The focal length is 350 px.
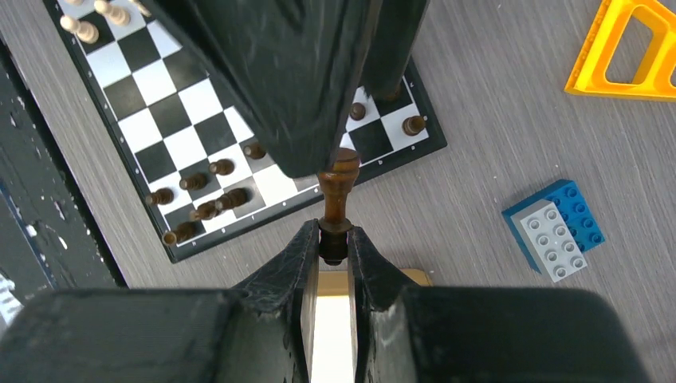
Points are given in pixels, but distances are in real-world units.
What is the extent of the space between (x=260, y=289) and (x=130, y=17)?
33.4 cm

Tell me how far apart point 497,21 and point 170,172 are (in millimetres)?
330

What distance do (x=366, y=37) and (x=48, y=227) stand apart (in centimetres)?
41.9

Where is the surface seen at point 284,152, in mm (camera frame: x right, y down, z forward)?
(-13, -10, 81)

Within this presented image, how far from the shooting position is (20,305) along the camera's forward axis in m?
0.353

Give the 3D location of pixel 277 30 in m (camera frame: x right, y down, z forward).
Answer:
(-0.012, -0.031, 0.065)

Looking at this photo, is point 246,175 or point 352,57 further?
point 246,175

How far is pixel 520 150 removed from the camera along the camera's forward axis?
320 mm

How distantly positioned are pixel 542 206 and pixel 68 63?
45.5 centimetres

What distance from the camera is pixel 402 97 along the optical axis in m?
0.303

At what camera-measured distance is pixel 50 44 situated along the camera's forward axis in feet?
1.071

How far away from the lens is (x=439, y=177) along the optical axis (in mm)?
326

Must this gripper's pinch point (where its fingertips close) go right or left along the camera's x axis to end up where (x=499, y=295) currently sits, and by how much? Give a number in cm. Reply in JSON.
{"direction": "right", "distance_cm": 1.9}

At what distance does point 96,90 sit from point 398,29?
316mm

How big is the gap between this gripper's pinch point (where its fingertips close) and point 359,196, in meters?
0.183

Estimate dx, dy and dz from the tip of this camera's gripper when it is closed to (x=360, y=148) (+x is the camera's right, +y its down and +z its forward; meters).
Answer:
(0.022, -0.056, 0.160)

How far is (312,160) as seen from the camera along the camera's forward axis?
0.080 metres

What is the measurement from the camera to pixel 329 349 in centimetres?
34.6

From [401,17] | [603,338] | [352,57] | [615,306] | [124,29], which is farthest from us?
[615,306]

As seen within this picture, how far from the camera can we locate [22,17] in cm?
32.5

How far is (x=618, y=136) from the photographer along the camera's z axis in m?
0.315

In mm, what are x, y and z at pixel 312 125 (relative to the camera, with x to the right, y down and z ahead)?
(-6, -14, 74)

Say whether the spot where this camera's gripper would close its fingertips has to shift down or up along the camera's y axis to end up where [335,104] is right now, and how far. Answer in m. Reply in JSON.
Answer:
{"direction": "up", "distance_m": 0.035}

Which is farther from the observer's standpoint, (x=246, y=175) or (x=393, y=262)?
(x=393, y=262)

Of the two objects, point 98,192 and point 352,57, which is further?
point 98,192

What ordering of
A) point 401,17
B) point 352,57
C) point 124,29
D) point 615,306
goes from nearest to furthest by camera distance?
point 352,57
point 401,17
point 124,29
point 615,306
